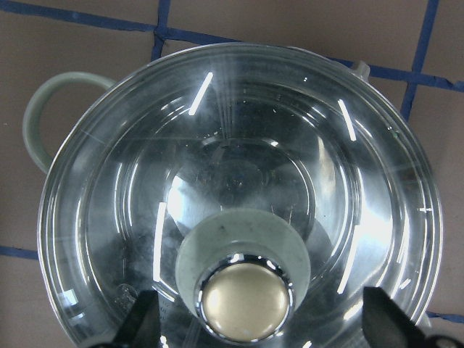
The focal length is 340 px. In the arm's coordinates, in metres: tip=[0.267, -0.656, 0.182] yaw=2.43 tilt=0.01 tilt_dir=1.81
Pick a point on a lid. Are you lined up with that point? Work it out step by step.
Lid: pixel (138, 197)
Where the gripper would land: (258, 295)
Offset right in the image ≈ -0.076 m
Offset up in the image ≈ 0.035 m
Image right, in the arm's axes = (cos(yaw), sin(yaw)) = (cos(2.43), sin(2.43)) = (-0.757, 0.653)
Image up, in the arm's axes = (-sin(yaw), cos(yaw)) = (-0.653, -0.757)
Move = offset right × image right + offset up × image up = -0.076 × (-0.757, 0.653) + 0.035 × (-0.653, -0.757) = (0.035, -0.076) m
Goal = tip + move = (0.267, -0.656) + (0.035, -0.076) = (0.302, -0.732) m
Distance to move = √(0.035² + (-0.076)²) = 0.084 m
Lined up (within 0.02 m)? 0.084 ≥ 0.02, so no
